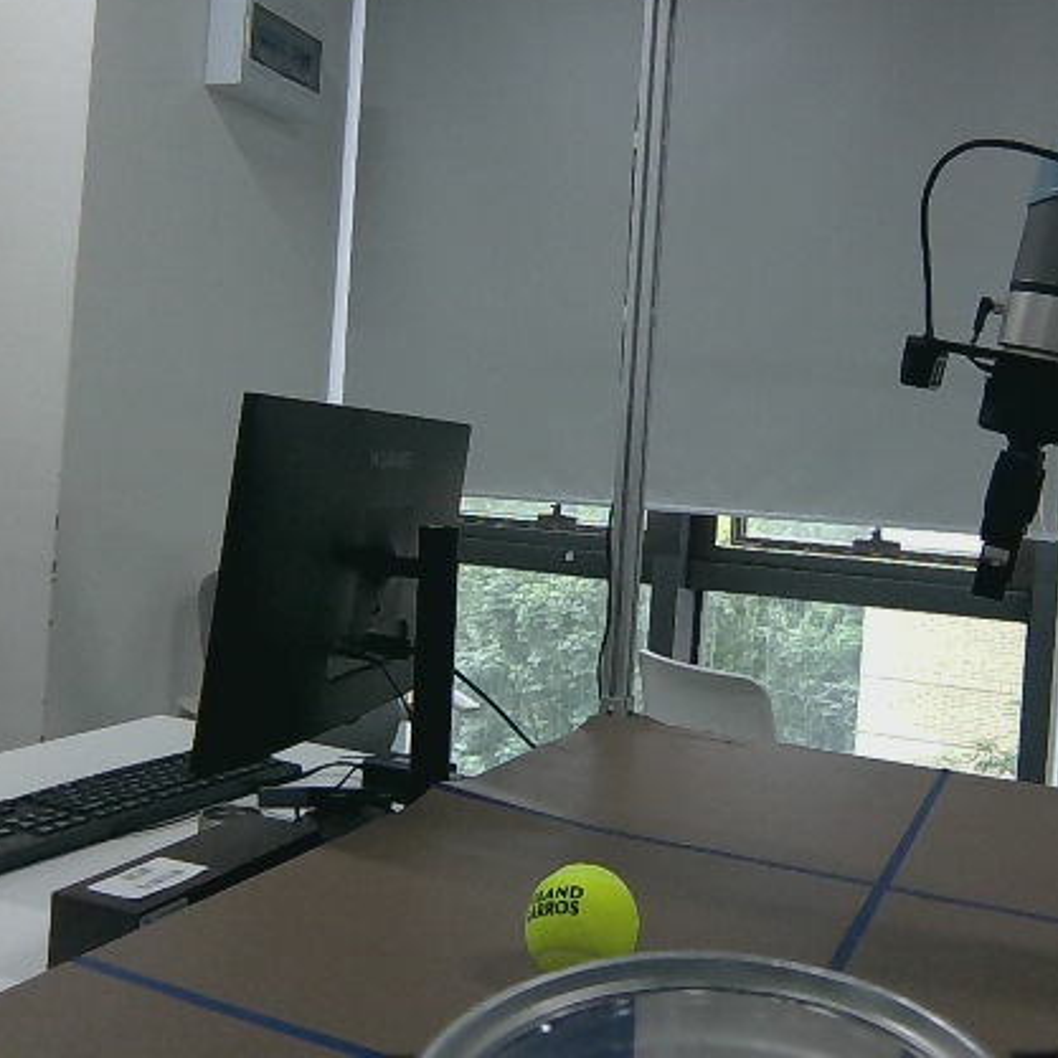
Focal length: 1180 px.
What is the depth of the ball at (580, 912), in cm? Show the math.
True size ≈ 6.6 cm
Edges: (527, 925), (636, 900)
Size in pixels = √((636 - 527)² + (925 - 900)²) = 112 px
Distance = focal length · true size / size in pixels = 1180 · 6.6 / 112 = 69.5 cm
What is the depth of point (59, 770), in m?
1.373
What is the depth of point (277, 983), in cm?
66.8
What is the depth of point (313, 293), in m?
2.772
